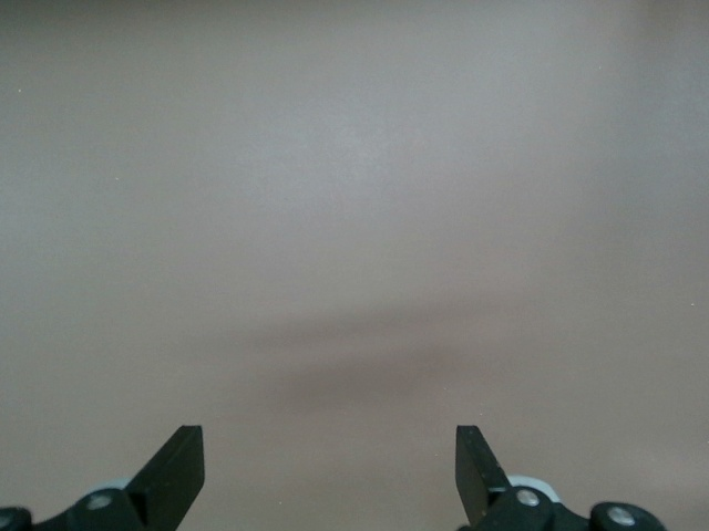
From where the picture was taken, point (94, 302) is about 0.617 meters away.
The distance from the camera to point (686, 23) is 0.578 meters.
The range from the camera to point (98, 167) is 0.594 meters.
A string stretched from point (686, 23) to point (94, 302) would measure 0.909 meters.
The distance between the camera and point (584, 220) comes out to 0.610 meters.
The estimated depth of point (270, 334) from the camera is 0.625 meters.
Measured point to point, point (270, 334) and point (92, 21) are 0.488 meters apart.
The distance between the camera and point (76, 248) comes out to 0.607 meters.
